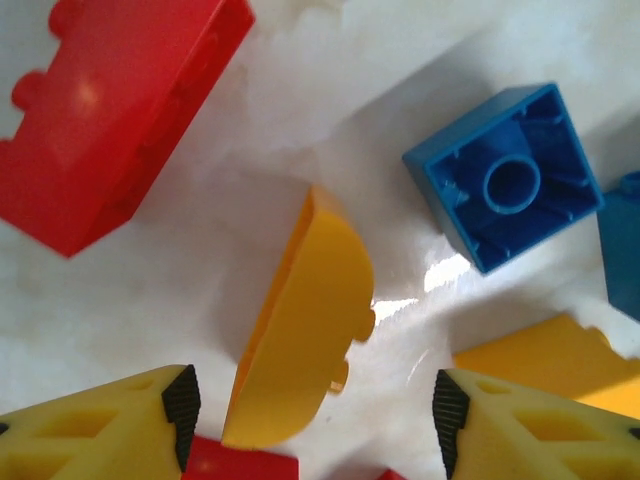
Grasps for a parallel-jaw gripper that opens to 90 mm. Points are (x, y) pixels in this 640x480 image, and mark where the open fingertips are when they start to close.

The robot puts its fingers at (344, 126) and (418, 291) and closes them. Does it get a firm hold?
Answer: No

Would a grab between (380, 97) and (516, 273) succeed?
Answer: Yes

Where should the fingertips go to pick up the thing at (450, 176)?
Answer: [[438, 22], [512, 295]]

